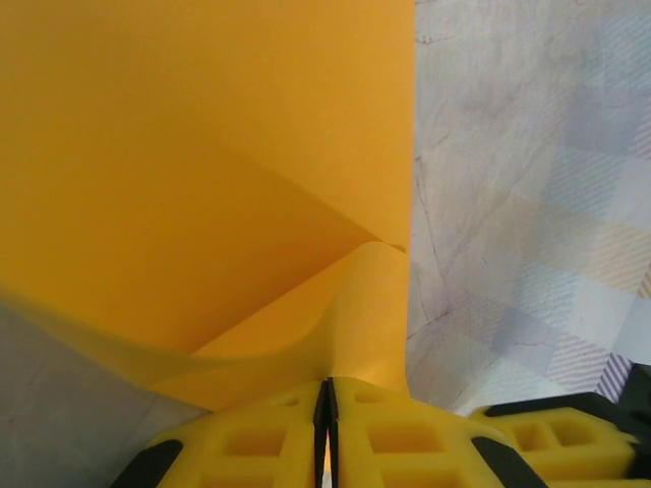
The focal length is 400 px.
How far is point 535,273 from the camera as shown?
177 millimetres

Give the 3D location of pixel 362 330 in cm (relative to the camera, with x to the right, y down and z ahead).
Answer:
(1.0, 2.0, 9.5)

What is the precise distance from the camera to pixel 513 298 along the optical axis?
0.166 m

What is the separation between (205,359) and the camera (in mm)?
67

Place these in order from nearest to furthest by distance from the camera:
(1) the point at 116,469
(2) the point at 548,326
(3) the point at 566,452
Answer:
(1) the point at 116,469, (3) the point at 566,452, (2) the point at 548,326

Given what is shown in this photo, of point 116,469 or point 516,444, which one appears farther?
point 516,444

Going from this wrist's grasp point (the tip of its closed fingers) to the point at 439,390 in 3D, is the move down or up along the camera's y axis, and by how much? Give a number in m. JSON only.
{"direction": "down", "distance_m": 0.018}

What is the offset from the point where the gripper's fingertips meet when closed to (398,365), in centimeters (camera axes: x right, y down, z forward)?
(2.1, -0.2, 1.8)

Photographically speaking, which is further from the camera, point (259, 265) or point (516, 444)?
point (516, 444)

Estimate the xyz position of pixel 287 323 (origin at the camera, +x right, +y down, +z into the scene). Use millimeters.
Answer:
(-6, 15, 78)

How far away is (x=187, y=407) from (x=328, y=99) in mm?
58

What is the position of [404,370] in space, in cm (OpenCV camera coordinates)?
(2.4, 3.6, 11.3)

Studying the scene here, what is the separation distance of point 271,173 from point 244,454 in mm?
47

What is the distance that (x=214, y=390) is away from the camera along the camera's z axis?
0.233ft

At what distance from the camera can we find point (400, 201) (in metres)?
0.090

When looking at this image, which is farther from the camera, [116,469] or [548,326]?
[548,326]

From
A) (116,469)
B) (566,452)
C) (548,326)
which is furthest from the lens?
(548,326)

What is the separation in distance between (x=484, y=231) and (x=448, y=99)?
5.2 cm

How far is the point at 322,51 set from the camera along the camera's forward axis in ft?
0.206

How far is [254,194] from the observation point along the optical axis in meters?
0.064

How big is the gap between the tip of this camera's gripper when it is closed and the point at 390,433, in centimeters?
2.6

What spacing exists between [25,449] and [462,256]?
11.0 centimetres

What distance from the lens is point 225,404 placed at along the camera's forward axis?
73 millimetres

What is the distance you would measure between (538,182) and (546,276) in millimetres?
67

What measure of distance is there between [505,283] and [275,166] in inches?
4.80

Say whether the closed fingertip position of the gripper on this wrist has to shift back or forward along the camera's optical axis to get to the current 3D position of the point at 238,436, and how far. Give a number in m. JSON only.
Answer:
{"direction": "back", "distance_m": 0.025}

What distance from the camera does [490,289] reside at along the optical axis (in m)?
0.146
